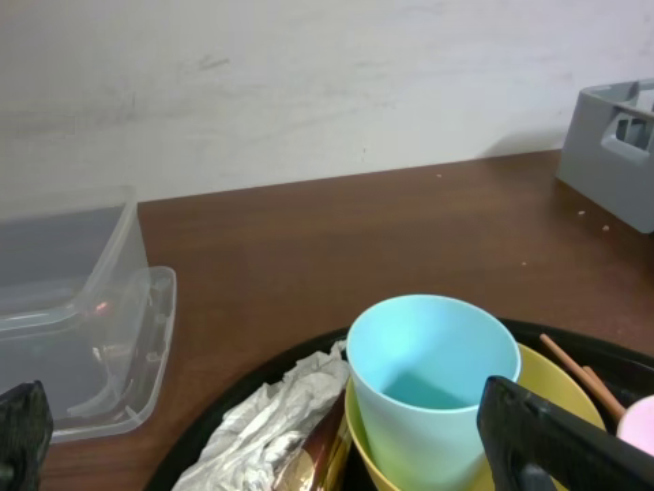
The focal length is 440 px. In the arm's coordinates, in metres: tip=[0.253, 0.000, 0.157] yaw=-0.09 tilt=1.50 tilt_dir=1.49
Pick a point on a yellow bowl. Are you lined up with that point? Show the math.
Yellow bowl: pixel (544, 379)
Spot straight below the gripper: below the image
Offset right in the image ≈ 0.136 m
Offset up in the image ≈ 0.105 m
Image right, in the arm's axes = (cos(yaw), sin(yaw)) = (cos(-0.09), sin(-0.09)) = (0.996, -0.090)
Image up, in the arm's axes = (-sin(yaw), cos(yaw)) = (0.090, 0.996)
Move = offset right × image right + offset up × image up = 0.136 × (0.996, -0.090) + 0.105 × (0.090, 0.996) = (0.145, 0.092) m
Target = tip + move = (0.253, 0.000) + (0.145, 0.092) = (0.398, 0.092) m
Distance to move = √(0.145² + 0.092²) = 0.172 m
Lined up (within 0.02 m)? 0.172 ≥ 0.02, so no
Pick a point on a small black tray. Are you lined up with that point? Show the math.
Small black tray: pixel (638, 375)
Spot straight below the gripper: below the image
Offset right in the image ≈ 0.210 m
Offset up in the image ≈ 0.128 m
Image right, in the arm's axes = (cos(yaw), sin(yaw)) = (cos(-0.09), sin(-0.09)) = (0.996, -0.090)
Image up, in the arm's axes = (-sin(yaw), cos(yaw)) = (0.090, 0.996)
Move = offset right × image right + offset up × image up = 0.210 × (0.996, -0.090) + 0.128 × (0.090, 0.996) = (0.221, 0.109) m
Target = tip + move = (0.253, 0.000) + (0.221, 0.109) = (0.474, 0.109) m
Distance to move = √(0.221² + 0.109²) = 0.246 m
Lined up (within 0.02 m)? 0.246 ≥ 0.02, so no
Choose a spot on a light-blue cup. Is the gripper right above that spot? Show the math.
Light-blue cup: pixel (432, 345)
Spot straight below the gripper: below the image
Offset right in the image ≈ 0.080 m
Offset up in the image ≈ 0.120 m
Image right, in the arm's axes = (cos(yaw), sin(yaw)) = (cos(-0.09), sin(-0.09)) = (0.996, -0.090)
Image up, in the arm's axes = (-sin(yaw), cos(yaw)) = (0.090, 0.996)
Move = offset right × image right + offset up × image up = 0.080 × (0.996, -0.090) + 0.120 × (0.090, 0.996) = (0.090, 0.112) m
Target = tip + move = (0.253, 0.000) + (0.090, 0.112) = (0.343, 0.112) m
Distance to move = √(0.090² + 0.112²) = 0.144 m
Lined up (within 0.02 m)? 0.144 ≥ 0.02, so no
